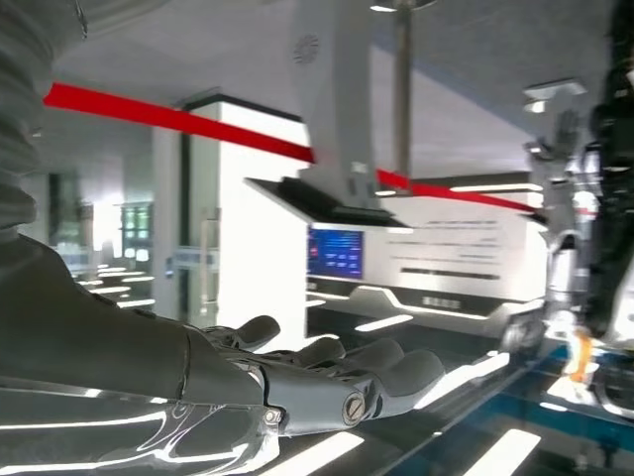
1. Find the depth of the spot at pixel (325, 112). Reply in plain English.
The camera is 1.26 metres from the spot at pixel (325, 112).
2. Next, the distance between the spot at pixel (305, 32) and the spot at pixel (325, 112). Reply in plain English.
I get 0.26 metres.
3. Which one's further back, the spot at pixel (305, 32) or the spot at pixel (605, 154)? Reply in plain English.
It's the spot at pixel (605, 154).
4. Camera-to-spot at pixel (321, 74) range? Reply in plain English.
Around 1.26 metres.
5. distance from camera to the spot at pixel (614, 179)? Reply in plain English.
Looks like 1.54 metres.
